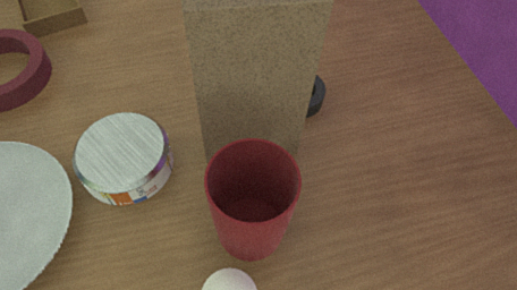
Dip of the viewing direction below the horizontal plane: 58 degrees
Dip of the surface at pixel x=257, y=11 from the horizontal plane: 88 degrees
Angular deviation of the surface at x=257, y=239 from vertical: 2 degrees
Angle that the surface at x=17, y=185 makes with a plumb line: 90 degrees
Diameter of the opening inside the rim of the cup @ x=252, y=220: 0.061 metres
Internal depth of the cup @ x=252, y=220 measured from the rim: 0.092 metres
